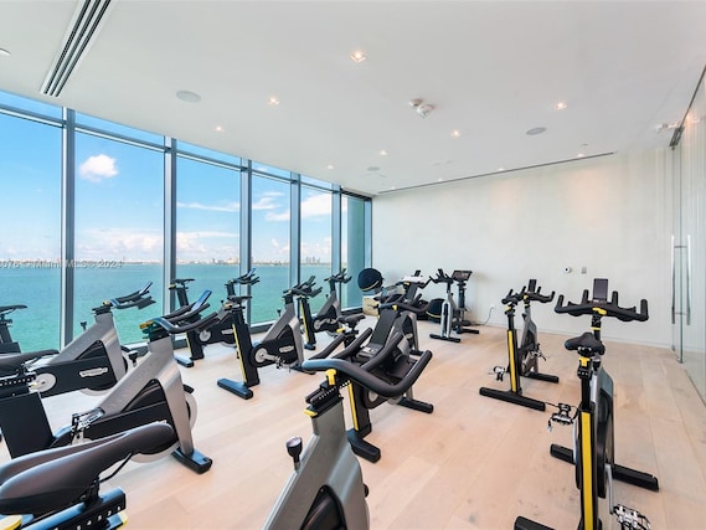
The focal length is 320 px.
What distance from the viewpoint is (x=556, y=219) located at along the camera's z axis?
6.06 metres

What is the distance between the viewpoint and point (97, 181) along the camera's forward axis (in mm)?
4521

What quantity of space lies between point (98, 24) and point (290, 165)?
371 centimetres

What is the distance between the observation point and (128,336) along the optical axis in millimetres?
4844

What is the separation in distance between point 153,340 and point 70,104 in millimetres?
3432

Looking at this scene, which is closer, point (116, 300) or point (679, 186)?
point (116, 300)

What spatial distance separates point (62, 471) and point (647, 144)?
709 cm

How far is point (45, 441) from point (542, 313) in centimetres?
702

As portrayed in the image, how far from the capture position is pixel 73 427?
1.83 meters

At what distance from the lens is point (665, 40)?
8.40ft

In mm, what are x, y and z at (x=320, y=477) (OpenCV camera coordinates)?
(-117, 791, 1184)

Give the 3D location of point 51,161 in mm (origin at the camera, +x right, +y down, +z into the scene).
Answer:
(-3838, -1314, 4137)

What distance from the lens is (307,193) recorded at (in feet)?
23.4

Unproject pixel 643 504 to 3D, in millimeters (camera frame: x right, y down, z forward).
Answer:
(1730, 1424, 1842)

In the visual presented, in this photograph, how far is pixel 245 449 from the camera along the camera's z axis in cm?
239

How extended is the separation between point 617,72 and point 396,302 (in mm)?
3097

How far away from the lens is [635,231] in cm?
529

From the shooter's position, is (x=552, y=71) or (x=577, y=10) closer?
(x=577, y=10)

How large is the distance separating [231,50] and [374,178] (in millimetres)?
4516

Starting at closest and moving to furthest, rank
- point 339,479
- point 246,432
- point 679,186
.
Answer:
point 339,479 → point 246,432 → point 679,186

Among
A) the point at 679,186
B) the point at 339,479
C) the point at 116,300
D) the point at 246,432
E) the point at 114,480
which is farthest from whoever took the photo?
the point at 679,186

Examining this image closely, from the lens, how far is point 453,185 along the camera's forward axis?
7.40m

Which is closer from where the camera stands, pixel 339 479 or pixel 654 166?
pixel 339 479
